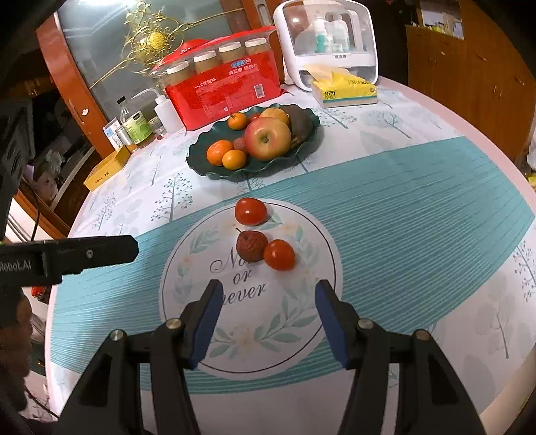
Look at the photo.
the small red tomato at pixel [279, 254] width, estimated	30 millimetres
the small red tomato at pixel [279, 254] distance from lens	182 millimetres
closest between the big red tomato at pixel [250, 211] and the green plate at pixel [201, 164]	The big red tomato
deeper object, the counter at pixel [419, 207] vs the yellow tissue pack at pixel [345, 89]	The yellow tissue pack
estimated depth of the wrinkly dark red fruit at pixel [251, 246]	193 millimetres
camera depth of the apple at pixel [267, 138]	259 millimetres
